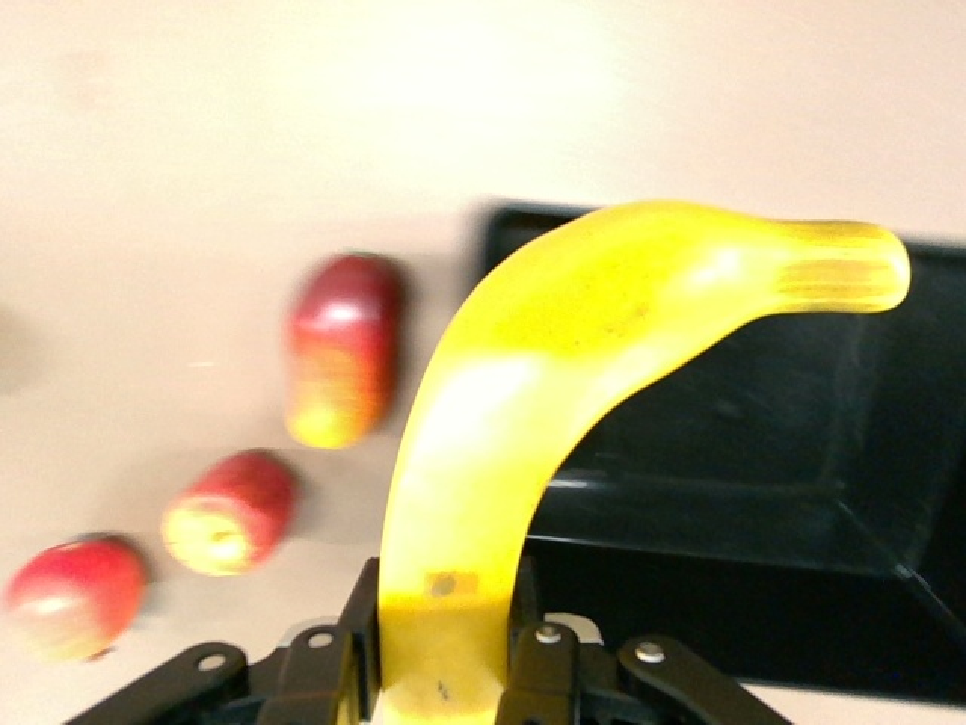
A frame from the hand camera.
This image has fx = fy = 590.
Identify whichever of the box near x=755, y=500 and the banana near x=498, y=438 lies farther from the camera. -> box
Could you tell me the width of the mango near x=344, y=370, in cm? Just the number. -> 6.1
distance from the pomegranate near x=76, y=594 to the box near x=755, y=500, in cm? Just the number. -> 45.1
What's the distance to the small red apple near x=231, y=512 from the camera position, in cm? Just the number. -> 34.6
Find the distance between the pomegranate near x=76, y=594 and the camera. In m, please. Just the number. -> 0.379
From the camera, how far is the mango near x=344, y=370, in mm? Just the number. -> 315
